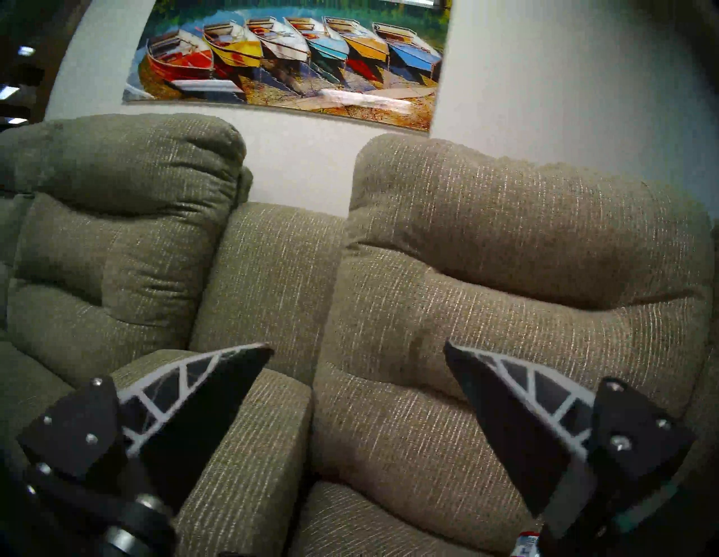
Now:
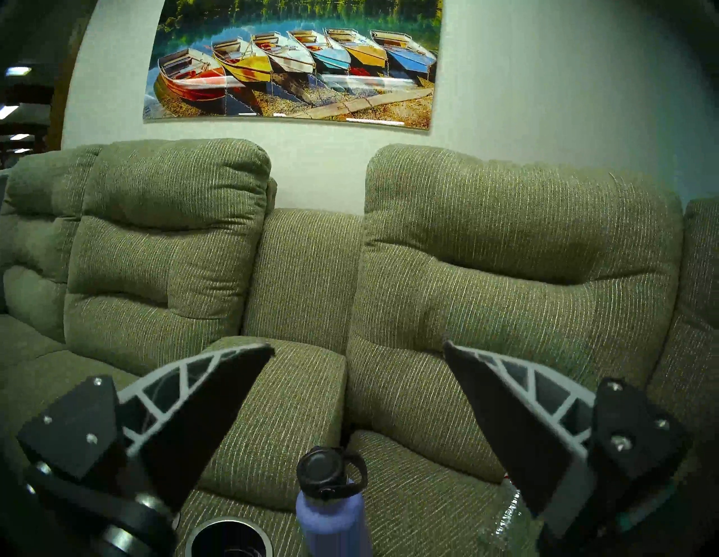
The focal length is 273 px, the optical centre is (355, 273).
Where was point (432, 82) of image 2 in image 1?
[435, 81]
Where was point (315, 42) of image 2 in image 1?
[312, 30]
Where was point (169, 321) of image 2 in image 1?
[99, 322]
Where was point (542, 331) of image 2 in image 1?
[570, 368]
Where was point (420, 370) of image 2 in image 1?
[406, 413]
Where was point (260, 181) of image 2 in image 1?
[229, 166]
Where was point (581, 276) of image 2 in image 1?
[613, 300]
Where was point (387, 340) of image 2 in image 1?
[366, 370]
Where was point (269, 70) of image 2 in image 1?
[259, 55]
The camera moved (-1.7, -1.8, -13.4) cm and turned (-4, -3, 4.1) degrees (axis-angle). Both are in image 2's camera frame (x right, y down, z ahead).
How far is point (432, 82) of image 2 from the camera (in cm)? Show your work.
Match in image 1: (435, 81)
Lens distortion: too large to triangulate
Estimated depth ≈ 87.4 cm
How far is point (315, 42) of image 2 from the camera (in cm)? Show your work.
Match in image 1: (312, 30)
Lens distortion: too large to triangulate
Estimated depth ≈ 87.5 cm
